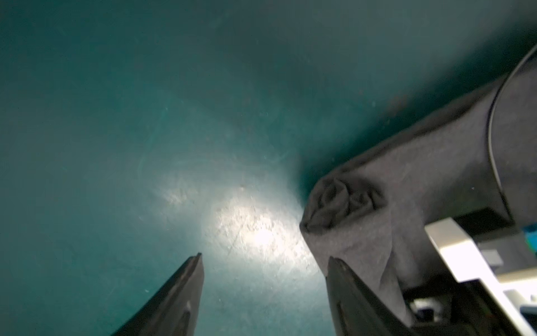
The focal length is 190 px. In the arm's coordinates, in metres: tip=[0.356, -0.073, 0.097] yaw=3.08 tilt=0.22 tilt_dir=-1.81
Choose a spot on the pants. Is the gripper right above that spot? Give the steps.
Pants: at (421, 163)
Where the gripper would land: (263, 197)
Gap right in the picture ≈ 0.132 m
Gap up in the picture ≈ 0.035 m
Picture right, in the arm's axes = (cos(yaw), sin(yaw)) = (cos(3.08), sin(3.08)) = (-0.998, 0.062)
Picture up, in the arm's axes = (-sin(yaw), cos(yaw)) = (-0.062, -0.998)
Move = gap right · picture right + gap up · picture up = 0.132 · (-0.998, 0.062) + 0.035 · (-0.062, -0.998) = (-0.134, -0.027) m
Target = tip + move = (0.356, -0.073) + (-0.134, -0.027) = (0.222, -0.100) m
Length of the move = √((-0.134)² + (-0.027)²) = 0.137 m
Lined up (within 0.02 m)? 0.137 ≥ 0.02, so no
